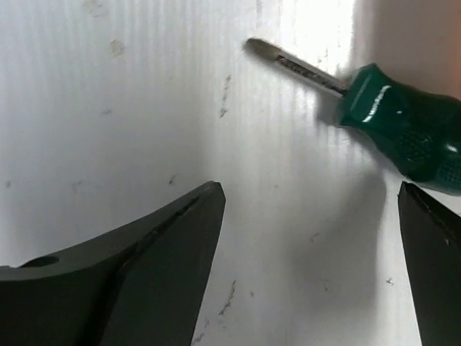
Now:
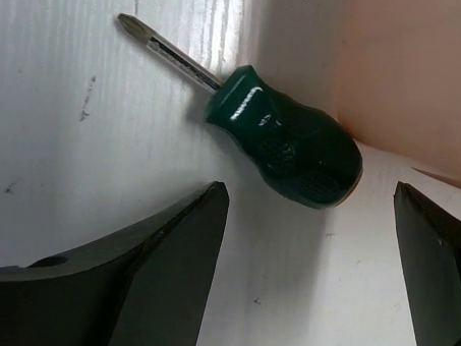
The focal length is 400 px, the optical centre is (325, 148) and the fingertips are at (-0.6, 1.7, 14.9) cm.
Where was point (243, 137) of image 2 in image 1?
[380, 135]
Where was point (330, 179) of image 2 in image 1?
out of view
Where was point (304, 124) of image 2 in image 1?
[436, 113]
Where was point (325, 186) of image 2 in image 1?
out of view
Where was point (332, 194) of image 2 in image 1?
out of view
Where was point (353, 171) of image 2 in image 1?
out of view
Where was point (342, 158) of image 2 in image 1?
out of view
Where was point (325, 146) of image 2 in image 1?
[459, 131]
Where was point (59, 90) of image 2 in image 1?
[200, 90]
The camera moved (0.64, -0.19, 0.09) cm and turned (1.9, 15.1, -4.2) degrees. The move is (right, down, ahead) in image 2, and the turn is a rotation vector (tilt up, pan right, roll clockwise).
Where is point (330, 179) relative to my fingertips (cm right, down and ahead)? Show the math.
Match in image 1: out of view, so can't triangulate
Depth ≈ 14.0 cm
Right of the camera = (x − centre x) × depth ÷ focal length = (330 − 325) × 14.0 ÷ 400 = 0.2 cm
Down from the camera = (y − centre y) × depth ÷ focal length = (179 − 148) × 14.0 ÷ 400 = 1.1 cm
From the fingertips = (right, down, depth) − fingertips = (0.2, 1.1, 14.0) − (-0.6, 1.7, 14.9) = (0.8, -0.6, -0.9) cm
Between the fingers? maybe
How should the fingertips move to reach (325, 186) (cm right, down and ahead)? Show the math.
Match in image 1: out of view, so can't triangulate
Depth ≈ 14.1 cm
Right of the camera = (x − centre x) × depth ÷ focal length = (325 − 325) × 14.1 ÷ 400 = 0.0 cm
Down from the camera = (y − centre y) × depth ÷ focal length = (186 − 148) × 14.1 ÷ 400 = 1.3 cm
From the fingertips = (right, down, depth) − fingertips = (0.0, 1.3, 14.1) − (-0.6, 1.7, 14.9) = (0.6, -0.4, -0.8) cm
Between the fingers? yes
